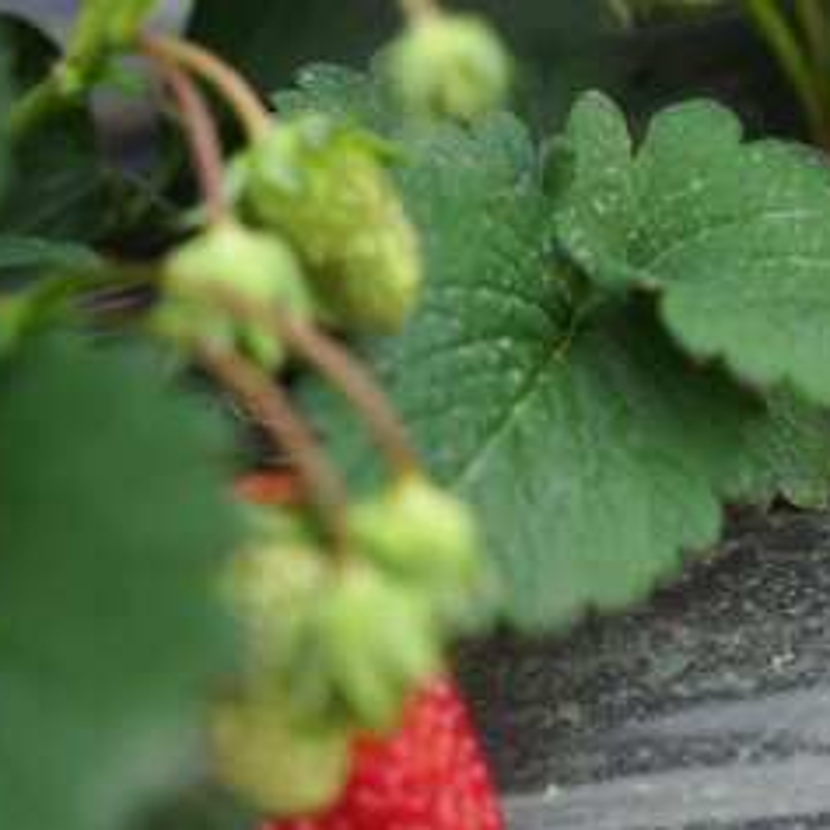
Is the spot at column 75, row 597 in excess of 5 inches from the lens? (yes/no)
Yes.

At what distance from the camera does the ripe red strawberry @ column 400, row 828 appear?
Estimated at 13.2 inches.

Please report the distance between the lens and the serrated green leaf @ column 562, row 383.
Somewhere near 14.5 inches.

Need depth of the spot at column 562, row 260 from the camera.
15.0 inches or so.

Let me know whether the spot at column 604, row 663 is farther from the camera than 24 inches. (yes/no)
No.

Depth estimate for the spot at column 789, row 740, please.
About 15.1 inches from the camera.

